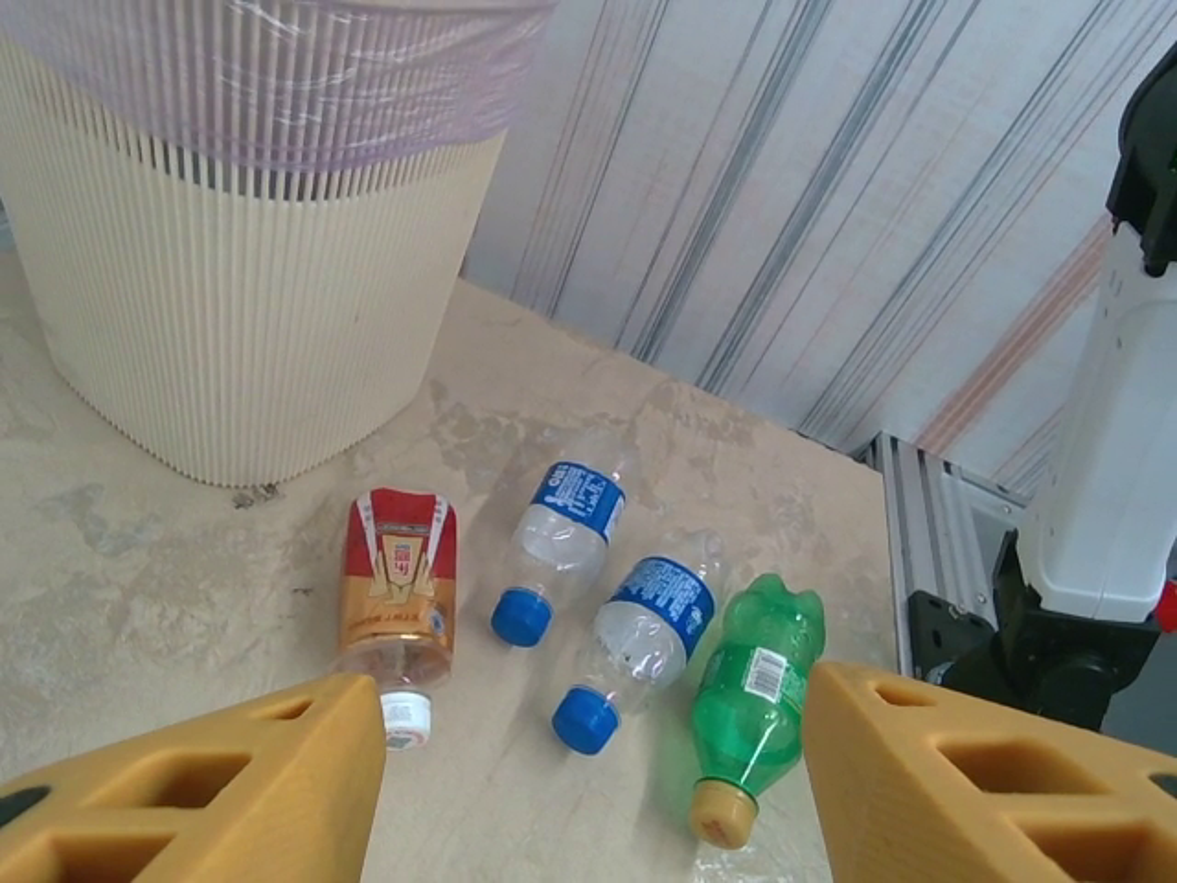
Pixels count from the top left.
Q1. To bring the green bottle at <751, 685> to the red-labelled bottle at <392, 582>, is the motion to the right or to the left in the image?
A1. Left.

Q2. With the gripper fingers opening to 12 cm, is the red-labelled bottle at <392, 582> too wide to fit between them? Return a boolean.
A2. False

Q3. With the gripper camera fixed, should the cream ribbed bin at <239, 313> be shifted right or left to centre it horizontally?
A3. Right.

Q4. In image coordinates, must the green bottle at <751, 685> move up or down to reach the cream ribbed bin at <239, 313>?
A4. Up.

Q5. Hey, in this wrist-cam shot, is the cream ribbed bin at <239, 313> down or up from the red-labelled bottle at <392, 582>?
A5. Up.

